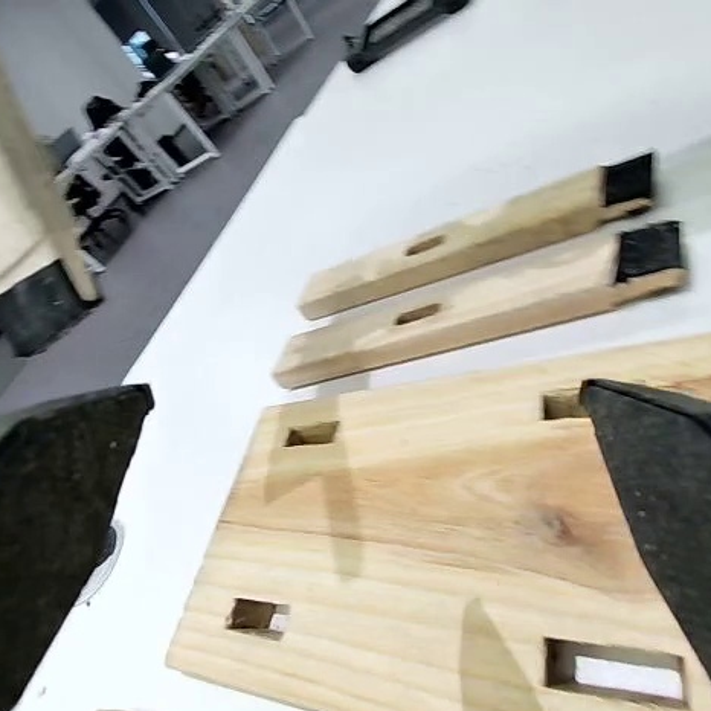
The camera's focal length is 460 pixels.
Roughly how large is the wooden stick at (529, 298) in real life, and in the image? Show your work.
Physical size ≈ 24.4 cm
Opposite edges: (277, 379), (679, 250)
Size in the image = √((679 - 277)² + (379 - 250)²) = 422 px
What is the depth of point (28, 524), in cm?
7.2
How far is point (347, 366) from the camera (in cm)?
29.6
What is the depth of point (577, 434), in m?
0.17
